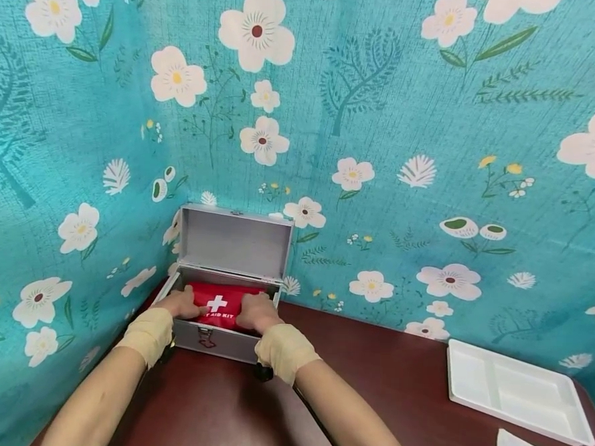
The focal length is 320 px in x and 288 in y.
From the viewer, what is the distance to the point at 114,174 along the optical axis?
17.01 inches

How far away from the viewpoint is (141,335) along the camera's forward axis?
0.449 metres

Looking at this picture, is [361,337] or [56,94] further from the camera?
[361,337]

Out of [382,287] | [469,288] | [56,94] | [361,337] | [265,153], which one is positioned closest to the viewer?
[56,94]

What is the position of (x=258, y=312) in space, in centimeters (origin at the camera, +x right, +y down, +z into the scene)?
(-6.8, 17.0, 53.9)

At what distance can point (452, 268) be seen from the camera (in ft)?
2.154

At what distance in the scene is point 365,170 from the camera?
1.858ft

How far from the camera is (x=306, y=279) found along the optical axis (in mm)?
771

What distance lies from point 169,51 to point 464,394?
0.875 m

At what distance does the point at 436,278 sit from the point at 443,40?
0.476m

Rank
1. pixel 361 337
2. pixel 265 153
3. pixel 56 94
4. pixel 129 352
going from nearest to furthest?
pixel 56 94 < pixel 129 352 < pixel 265 153 < pixel 361 337

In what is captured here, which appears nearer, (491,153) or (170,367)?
(491,153)

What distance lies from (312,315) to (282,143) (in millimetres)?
532

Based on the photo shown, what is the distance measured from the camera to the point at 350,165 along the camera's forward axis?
1.867ft

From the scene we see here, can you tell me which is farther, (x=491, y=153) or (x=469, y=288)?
(x=469, y=288)

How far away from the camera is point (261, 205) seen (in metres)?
0.680

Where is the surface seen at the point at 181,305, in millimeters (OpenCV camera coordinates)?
(-210, 166, 555)

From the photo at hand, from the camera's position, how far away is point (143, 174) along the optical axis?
20.18 inches

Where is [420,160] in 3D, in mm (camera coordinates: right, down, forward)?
(197, -113, 534)

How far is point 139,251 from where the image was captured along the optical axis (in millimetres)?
563

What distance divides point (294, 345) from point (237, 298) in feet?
0.865

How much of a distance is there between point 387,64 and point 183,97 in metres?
0.332

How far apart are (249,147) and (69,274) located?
1.228 ft
